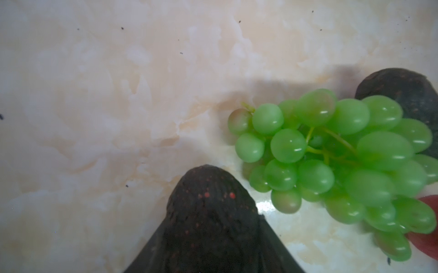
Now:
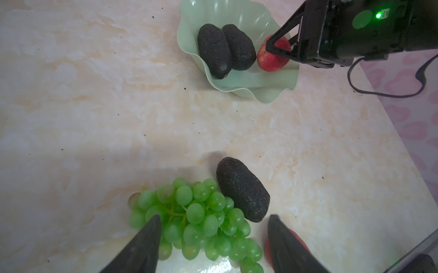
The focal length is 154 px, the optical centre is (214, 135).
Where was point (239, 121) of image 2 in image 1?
[385, 18]
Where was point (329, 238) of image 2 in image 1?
out of view
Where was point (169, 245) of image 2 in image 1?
[299, 194]
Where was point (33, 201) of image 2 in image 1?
[96, 102]
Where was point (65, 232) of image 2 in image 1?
[143, 152]
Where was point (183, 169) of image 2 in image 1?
[296, 86]
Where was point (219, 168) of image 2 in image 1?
[376, 85]
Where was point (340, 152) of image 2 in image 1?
out of view
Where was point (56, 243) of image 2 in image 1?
[134, 165]
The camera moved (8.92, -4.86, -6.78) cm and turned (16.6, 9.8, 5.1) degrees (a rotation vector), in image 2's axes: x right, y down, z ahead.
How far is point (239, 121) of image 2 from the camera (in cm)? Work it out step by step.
Same point in image 1: (385, 18)
Lens distortion: small, but non-square pixels can throw off triangulation
Depth ≈ 27.9 cm
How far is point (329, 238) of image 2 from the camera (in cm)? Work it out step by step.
Same point in image 1: out of view, so can't triangulate
Depth ≈ 25.9 cm
